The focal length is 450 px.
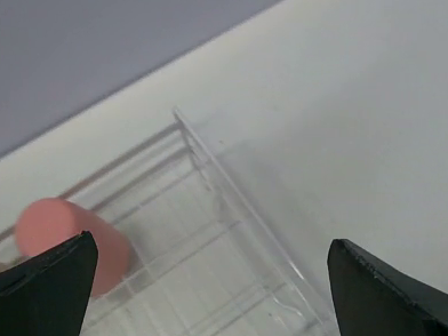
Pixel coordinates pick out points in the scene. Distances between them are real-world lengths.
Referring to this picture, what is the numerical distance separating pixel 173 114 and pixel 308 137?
17.3 centimetres

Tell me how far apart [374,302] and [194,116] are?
1.613 feet

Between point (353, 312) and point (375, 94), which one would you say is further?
point (375, 94)

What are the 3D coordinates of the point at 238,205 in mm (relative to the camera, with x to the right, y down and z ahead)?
(17, 43, 519)

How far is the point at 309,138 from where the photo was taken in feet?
1.79

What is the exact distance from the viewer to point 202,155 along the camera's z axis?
552 millimetres

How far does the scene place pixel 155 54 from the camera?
59.4 cm

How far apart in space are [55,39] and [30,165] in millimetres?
168

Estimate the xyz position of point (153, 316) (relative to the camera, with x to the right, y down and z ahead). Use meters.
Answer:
(-0.075, 0.159, 0.471)

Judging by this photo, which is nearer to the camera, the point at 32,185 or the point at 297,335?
the point at 297,335

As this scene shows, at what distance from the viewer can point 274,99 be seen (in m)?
0.58

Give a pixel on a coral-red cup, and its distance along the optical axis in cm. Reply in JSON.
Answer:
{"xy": [53, 223], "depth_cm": 36.3}

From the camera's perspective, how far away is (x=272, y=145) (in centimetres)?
54.8

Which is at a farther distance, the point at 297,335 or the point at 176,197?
the point at 176,197

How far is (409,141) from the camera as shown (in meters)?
0.53

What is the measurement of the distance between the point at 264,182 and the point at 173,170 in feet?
0.37

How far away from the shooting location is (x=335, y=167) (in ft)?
1.73

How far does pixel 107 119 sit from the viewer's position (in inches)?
23.26
